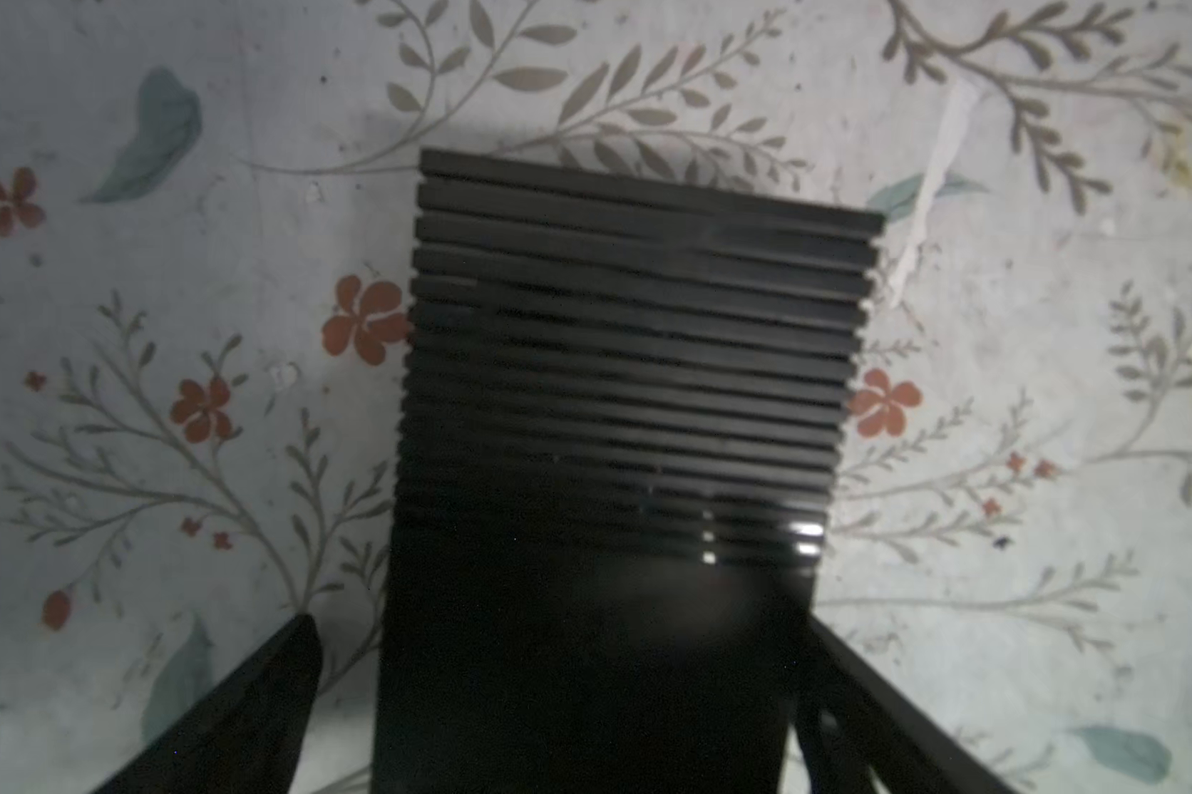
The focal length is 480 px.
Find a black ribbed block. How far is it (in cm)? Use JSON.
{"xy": [635, 353], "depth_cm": 7.1}
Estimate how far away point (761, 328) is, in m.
0.070
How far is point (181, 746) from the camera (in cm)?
6.5
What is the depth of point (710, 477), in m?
0.072
